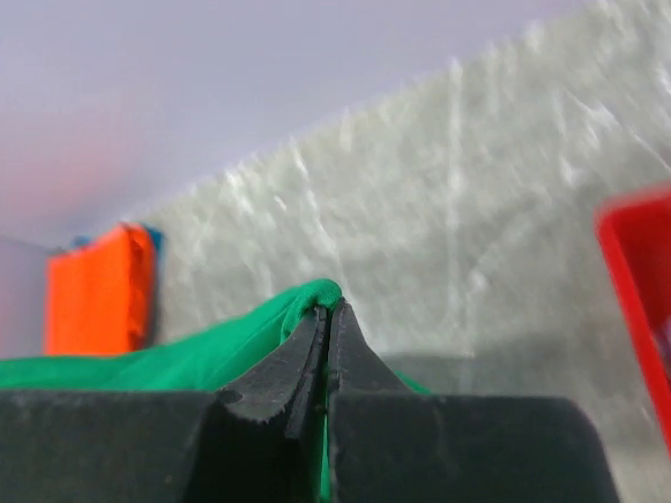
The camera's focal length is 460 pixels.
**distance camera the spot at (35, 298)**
33.4 inches

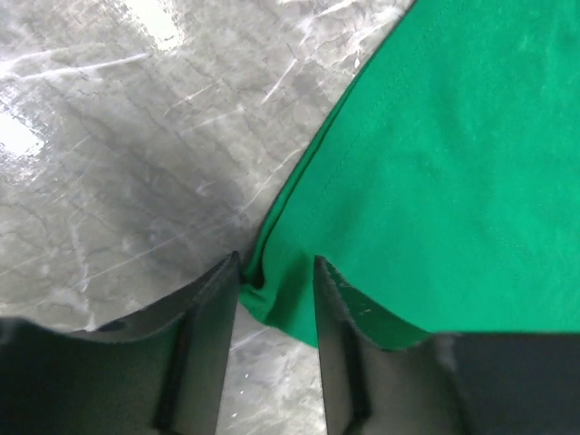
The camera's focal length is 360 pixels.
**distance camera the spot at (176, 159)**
5.0 inches

